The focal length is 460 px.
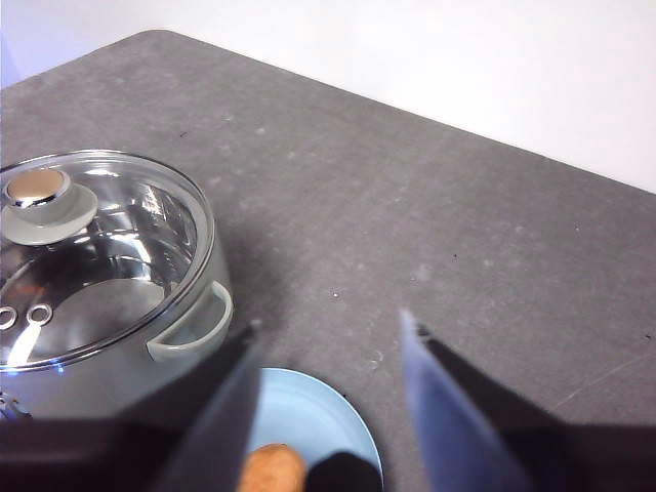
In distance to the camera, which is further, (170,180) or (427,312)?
(427,312)

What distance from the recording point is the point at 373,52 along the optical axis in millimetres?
807

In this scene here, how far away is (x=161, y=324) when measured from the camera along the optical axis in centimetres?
34.1

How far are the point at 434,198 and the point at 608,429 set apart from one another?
0.623 meters

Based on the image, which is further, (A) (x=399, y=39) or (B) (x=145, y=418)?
(A) (x=399, y=39)

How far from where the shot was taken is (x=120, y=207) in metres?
0.470

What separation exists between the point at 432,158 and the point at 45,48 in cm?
118.6

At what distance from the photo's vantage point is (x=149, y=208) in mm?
468

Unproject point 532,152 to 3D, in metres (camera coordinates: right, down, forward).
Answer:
(0.324, -0.153, 0.767)

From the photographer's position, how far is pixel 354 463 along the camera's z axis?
0.399 m

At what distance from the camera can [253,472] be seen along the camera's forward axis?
342 millimetres

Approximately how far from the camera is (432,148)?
0.756 meters

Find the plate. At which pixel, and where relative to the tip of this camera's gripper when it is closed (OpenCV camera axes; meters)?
[314,411], offset (-0.020, 0.129, 0.295)

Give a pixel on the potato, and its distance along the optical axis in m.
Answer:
(273, 466), 0.342 m

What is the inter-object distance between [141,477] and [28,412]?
341mm

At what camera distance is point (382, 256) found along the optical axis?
0.579 m

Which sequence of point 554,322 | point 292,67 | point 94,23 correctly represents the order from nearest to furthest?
1. point 554,322
2. point 292,67
3. point 94,23

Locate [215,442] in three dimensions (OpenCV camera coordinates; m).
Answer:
(-0.023, 0.038, 0.088)
